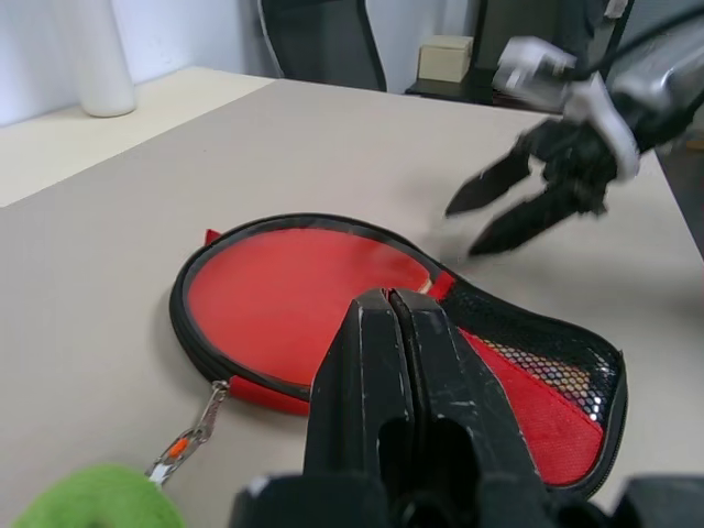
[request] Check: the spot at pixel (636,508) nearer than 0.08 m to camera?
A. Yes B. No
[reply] A
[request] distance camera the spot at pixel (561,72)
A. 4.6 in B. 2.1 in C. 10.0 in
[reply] C
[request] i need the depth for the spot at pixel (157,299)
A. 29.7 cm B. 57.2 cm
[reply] A
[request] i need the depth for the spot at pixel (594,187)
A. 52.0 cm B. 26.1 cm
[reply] B
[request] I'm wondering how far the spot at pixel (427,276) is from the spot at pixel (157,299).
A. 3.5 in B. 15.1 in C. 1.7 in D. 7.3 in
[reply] D
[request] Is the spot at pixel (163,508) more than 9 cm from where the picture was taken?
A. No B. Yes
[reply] B
